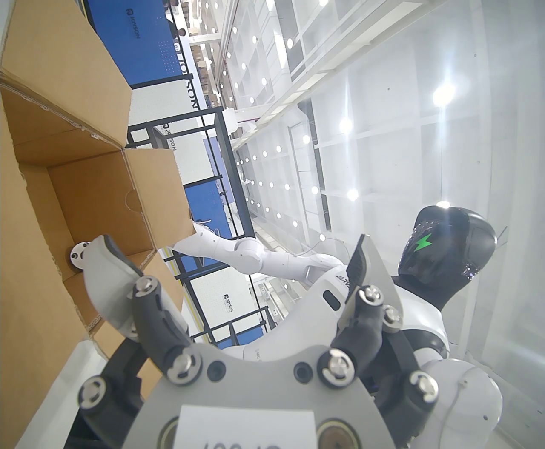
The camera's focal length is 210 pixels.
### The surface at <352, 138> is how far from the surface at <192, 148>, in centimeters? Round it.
296 centimeters.

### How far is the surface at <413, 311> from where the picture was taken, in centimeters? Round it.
41 centimeters.

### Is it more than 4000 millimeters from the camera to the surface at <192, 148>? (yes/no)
No.

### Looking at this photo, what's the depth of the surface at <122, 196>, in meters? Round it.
0.45 meters.

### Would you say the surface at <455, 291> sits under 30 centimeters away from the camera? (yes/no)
No.

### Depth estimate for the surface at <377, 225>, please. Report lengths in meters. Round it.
3.93 meters.

